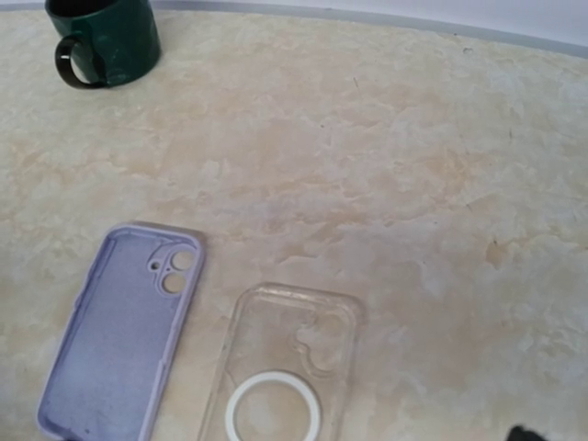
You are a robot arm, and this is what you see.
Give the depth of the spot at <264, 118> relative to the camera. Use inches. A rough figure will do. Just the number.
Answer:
15
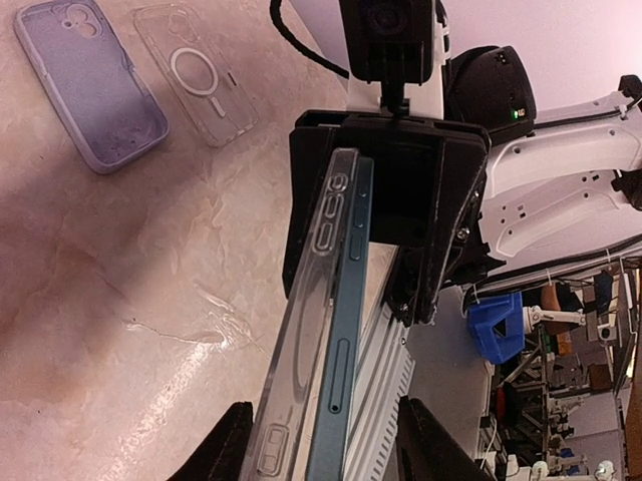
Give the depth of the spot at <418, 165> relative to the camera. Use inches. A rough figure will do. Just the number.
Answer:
6
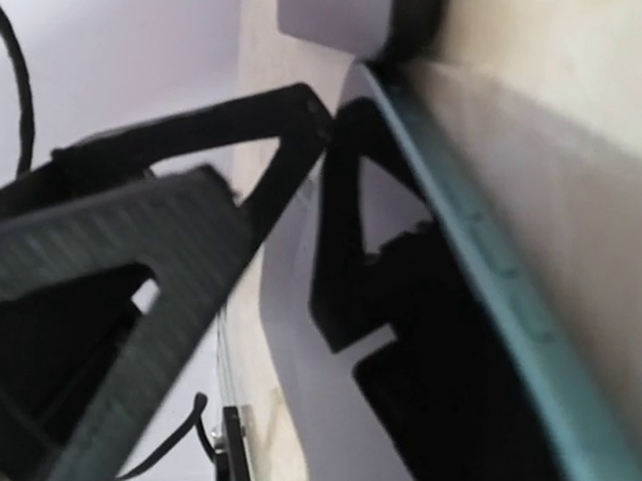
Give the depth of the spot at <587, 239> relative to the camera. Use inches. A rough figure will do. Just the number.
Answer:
3
